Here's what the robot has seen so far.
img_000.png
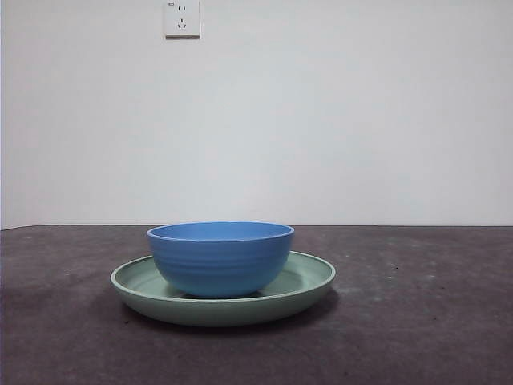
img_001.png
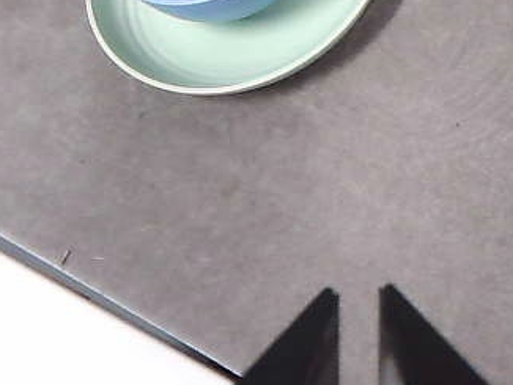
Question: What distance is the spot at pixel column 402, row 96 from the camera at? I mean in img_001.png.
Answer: 387 mm.

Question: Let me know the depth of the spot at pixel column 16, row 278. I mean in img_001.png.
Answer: 443 mm.

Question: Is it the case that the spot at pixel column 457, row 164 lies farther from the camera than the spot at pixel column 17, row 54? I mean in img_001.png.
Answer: No.

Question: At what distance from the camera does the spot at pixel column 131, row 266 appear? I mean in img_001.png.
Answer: 417 mm.

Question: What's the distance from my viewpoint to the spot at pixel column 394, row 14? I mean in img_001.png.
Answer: 406 mm.

